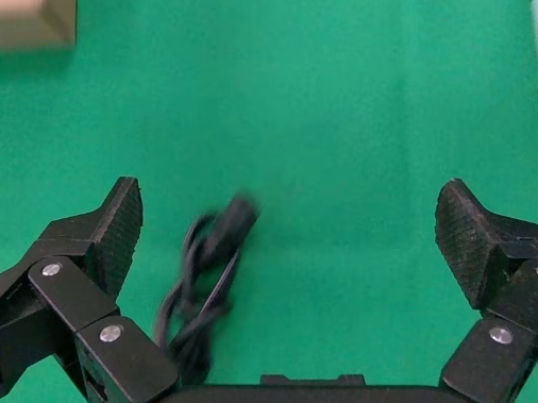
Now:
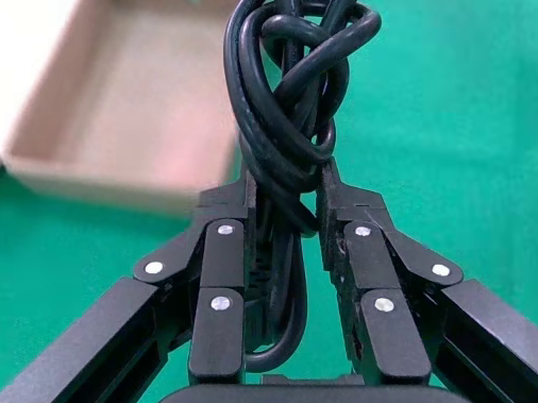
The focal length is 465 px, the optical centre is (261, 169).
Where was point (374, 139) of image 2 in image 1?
out of view
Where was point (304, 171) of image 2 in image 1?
moved
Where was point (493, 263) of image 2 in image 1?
[373, 28]
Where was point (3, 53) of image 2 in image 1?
out of view
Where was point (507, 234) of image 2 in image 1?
out of view
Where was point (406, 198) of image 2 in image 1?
out of view
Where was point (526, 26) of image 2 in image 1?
out of view
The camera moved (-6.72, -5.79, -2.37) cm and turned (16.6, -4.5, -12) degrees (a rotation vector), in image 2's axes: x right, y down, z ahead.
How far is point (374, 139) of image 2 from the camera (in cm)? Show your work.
In image 1: out of view, so can't triangulate
Depth by eye ≈ 42.4 cm
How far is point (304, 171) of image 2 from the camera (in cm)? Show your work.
In image 1: it moved, so can't triangulate
Depth by eye ≈ 14.4 cm
